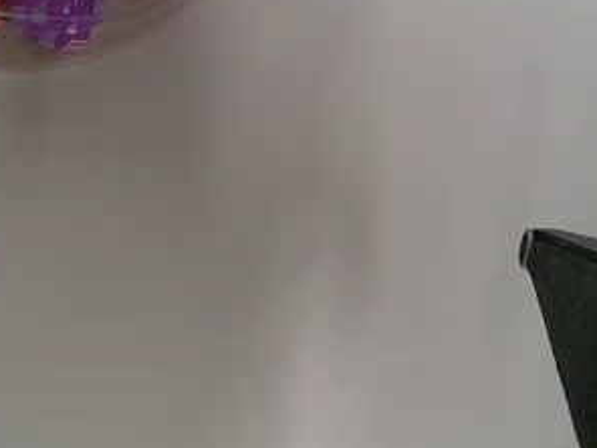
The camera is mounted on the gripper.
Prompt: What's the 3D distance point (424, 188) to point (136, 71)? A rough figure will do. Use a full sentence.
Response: distance from point (424, 188) to point (136, 71) is roughly 3 in

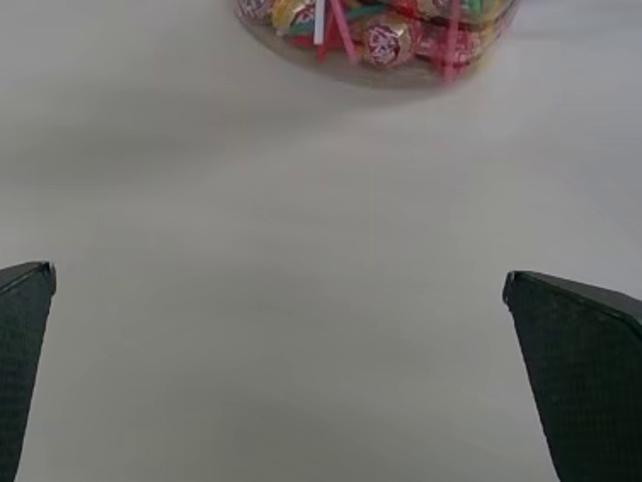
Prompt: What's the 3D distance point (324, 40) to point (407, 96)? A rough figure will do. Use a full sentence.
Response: distance from point (324, 40) to point (407, 96) is roughly 2 in

